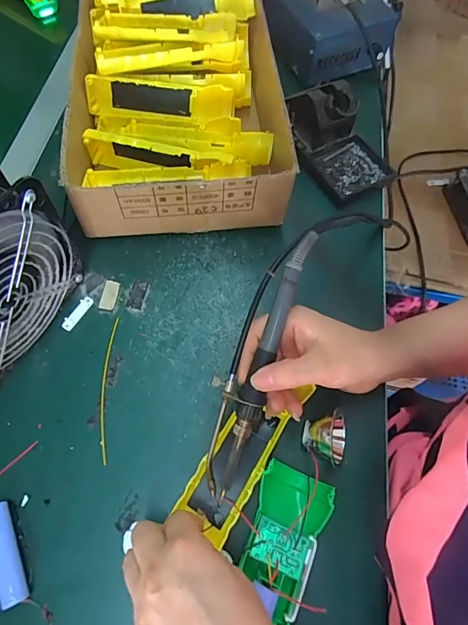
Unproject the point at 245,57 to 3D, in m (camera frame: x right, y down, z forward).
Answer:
(0.014, -0.320, 0.491)

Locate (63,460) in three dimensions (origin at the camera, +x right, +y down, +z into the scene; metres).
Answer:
(-0.141, 0.120, 0.338)

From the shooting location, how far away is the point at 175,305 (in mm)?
396

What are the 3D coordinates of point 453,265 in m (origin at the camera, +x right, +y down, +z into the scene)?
(0.328, -0.075, 0.649)

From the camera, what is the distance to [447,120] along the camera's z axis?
2.665ft

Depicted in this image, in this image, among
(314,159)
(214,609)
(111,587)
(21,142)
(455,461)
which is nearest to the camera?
(214,609)

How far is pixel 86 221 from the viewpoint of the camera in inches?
15.15

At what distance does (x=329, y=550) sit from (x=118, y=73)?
0.486 metres

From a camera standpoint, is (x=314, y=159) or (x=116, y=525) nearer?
(x=116, y=525)

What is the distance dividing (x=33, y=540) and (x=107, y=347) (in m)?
0.155

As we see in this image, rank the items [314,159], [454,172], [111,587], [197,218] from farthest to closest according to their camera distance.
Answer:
[454,172], [314,159], [197,218], [111,587]

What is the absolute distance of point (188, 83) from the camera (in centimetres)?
44.0

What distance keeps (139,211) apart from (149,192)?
0.103 ft

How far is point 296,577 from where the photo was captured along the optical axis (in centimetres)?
29.6

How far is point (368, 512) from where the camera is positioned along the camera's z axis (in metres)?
0.355

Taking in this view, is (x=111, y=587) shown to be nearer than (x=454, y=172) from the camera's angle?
Yes

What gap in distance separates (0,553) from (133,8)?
0.582 meters

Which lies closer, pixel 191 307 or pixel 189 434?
pixel 189 434

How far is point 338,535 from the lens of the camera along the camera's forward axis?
342 mm

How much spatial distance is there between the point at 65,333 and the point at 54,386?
49 mm

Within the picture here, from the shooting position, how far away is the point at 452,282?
24.99 inches

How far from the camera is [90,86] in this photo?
428 millimetres
